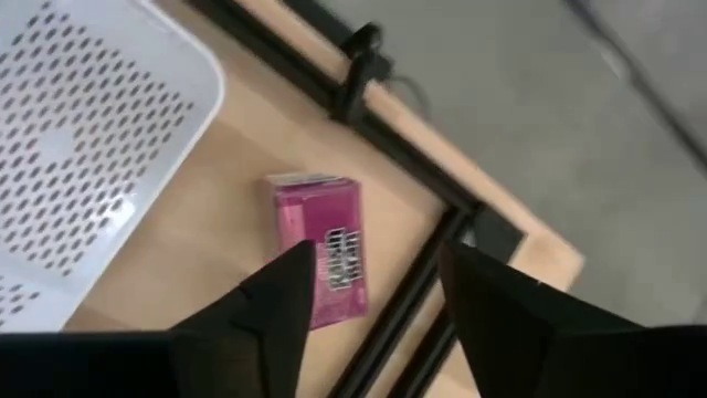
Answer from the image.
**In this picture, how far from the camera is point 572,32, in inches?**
That's 52.8 in.

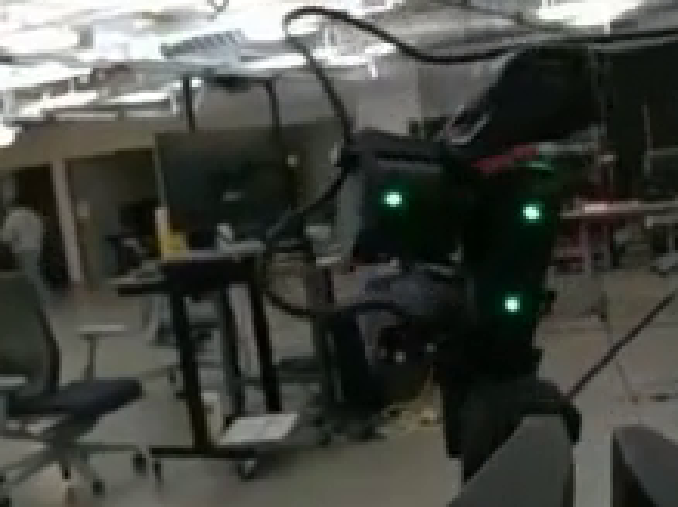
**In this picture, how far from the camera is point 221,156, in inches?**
That's 144.0 in.

